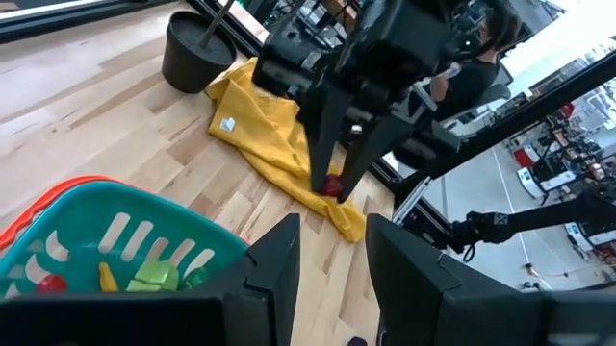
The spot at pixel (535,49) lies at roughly 366.5 centimeters from the camera.
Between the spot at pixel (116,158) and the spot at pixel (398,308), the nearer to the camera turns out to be the spot at pixel (398,308).
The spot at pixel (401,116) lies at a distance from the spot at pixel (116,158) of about 38.6 centimeters.
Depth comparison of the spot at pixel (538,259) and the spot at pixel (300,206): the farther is the spot at pixel (538,259).
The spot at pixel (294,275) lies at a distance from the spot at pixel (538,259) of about 523.8 centimeters.
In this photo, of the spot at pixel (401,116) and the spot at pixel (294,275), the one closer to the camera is the spot at pixel (294,275).
